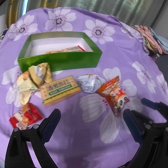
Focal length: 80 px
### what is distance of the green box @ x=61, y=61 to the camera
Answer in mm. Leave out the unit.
218

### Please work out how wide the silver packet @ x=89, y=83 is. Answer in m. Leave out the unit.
0.055

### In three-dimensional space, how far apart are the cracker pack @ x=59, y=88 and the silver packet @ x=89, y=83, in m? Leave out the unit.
0.076

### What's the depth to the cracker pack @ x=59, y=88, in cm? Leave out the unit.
19.2

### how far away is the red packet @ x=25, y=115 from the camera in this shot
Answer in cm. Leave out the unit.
12.0

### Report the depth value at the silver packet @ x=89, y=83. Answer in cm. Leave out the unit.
20.1

